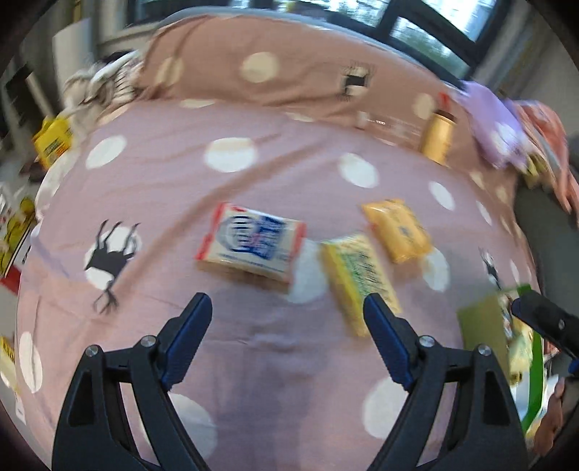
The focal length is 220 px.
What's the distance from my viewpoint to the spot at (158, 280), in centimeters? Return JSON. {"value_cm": 17.6}
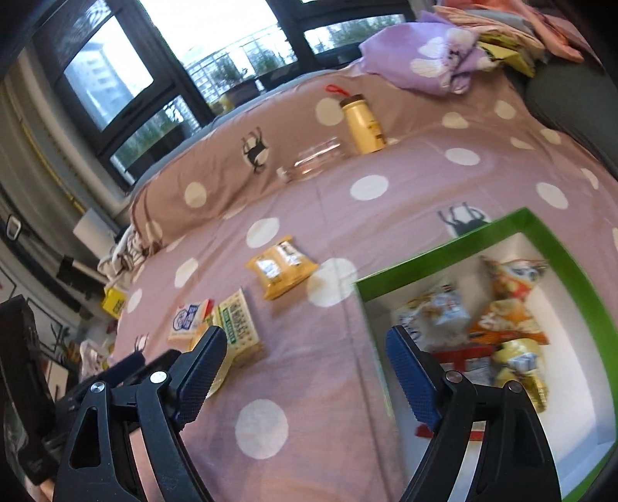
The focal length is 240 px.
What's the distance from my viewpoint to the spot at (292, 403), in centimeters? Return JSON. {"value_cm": 21.8}
